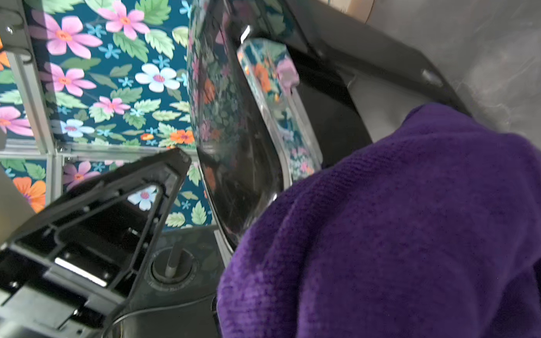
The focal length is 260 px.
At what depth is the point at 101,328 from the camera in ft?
0.522

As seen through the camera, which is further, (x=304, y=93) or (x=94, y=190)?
(x=94, y=190)

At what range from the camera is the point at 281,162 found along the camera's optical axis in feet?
0.395

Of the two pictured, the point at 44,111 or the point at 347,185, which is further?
the point at 44,111

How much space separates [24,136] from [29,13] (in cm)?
42.1

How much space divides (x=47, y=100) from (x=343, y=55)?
0.792 meters

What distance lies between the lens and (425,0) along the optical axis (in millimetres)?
286

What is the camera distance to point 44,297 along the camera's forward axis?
0.149m

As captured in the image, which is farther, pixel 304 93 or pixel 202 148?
pixel 202 148

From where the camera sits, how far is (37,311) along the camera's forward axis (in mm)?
150

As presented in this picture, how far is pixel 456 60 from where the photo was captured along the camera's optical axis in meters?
0.252

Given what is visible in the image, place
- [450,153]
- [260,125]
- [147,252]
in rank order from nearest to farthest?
[450,153]
[260,125]
[147,252]

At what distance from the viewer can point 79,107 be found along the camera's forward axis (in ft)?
2.508

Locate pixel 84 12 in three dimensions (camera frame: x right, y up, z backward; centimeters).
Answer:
(-31.7, 25.5, -54.6)

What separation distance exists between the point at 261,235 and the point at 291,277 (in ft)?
0.042

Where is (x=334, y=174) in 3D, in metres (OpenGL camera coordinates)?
(0.016, -0.001, -0.063)

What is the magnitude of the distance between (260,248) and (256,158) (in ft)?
0.237

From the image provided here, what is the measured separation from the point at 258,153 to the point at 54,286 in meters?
0.121

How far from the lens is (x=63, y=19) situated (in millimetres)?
555

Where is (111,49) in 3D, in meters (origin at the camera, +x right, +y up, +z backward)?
(-0.315, 0.226, -0.621)

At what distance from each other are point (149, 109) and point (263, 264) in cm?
82.9

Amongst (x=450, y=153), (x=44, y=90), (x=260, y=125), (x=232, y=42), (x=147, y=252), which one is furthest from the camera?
(x=44, y=90)

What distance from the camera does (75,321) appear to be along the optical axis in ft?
0.507
